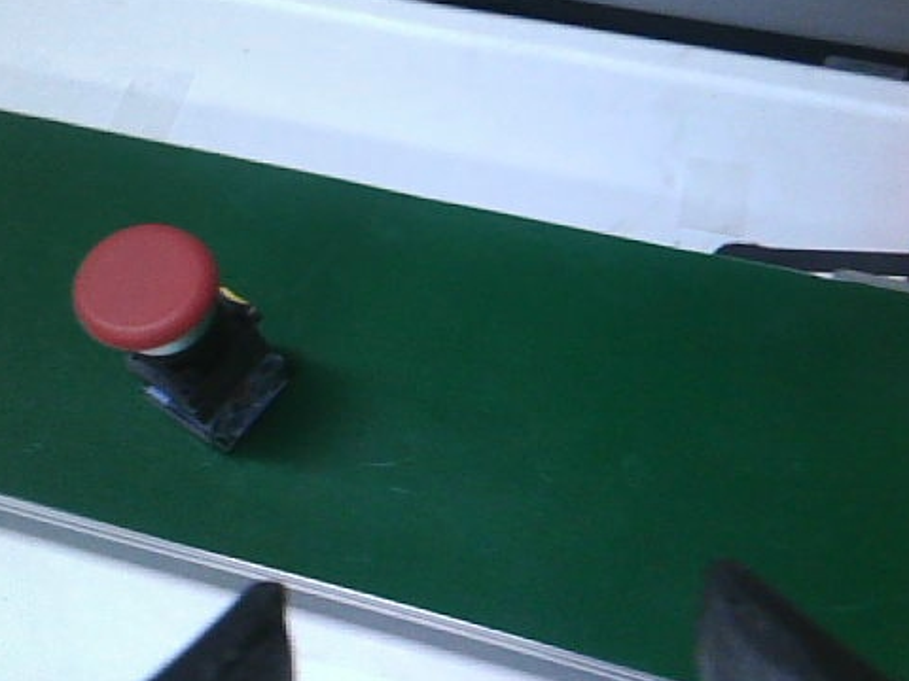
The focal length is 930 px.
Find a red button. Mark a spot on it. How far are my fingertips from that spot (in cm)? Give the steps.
Where the fingertips would meet: pixel (509, 646), depth ≈ 11.7 cm
Red button: pixel (144, 288), depth ≈ 24.1 cm
Ahead = object depth - fingertip depth = 24.1 - 11.7 = 12.4 cm
Right of the fingertips ≈ -9.1 cm
Down from the fingertips ≈ -5.8 cm
Distance = √(ahead² + right² + down²) = √(12.4² + (-9.1)² + (-5.8)²) = 16.4 cm
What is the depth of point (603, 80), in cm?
45.8
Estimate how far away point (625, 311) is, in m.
0.32
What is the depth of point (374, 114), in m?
0.46
